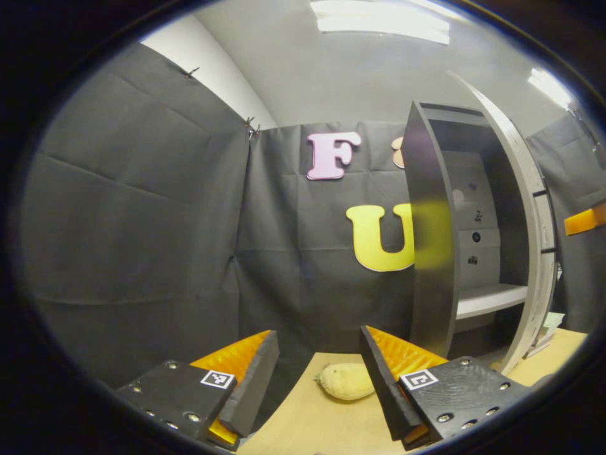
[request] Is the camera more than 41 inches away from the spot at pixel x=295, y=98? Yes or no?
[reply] yes
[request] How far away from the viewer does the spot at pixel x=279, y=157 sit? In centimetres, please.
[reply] 106.7 centimetres
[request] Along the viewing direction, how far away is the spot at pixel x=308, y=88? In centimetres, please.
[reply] 193.7 centimetres
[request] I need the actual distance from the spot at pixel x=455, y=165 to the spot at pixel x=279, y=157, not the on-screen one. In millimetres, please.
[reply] 900 millimetres
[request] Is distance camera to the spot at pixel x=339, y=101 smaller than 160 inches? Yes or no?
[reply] yes
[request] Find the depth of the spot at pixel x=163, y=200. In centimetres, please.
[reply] 57.9 centimetres
